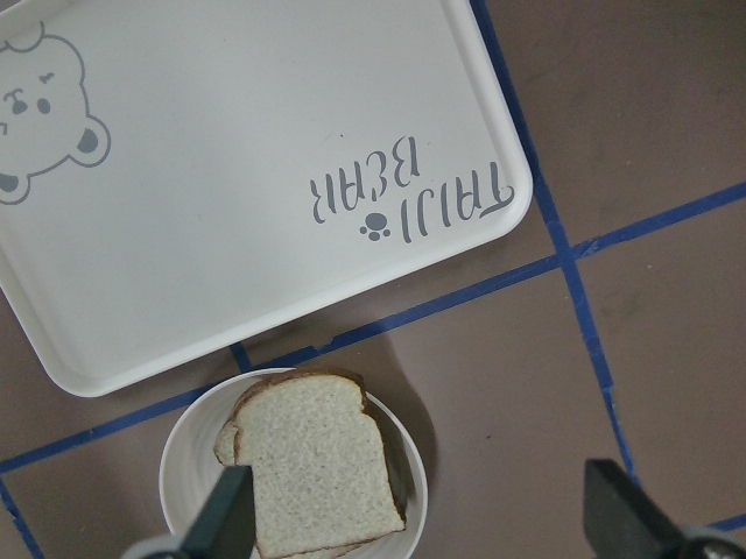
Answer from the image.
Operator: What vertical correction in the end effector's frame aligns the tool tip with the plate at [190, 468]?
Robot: 114 millimetres down
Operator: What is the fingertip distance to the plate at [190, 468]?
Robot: approximately 307 millimetres
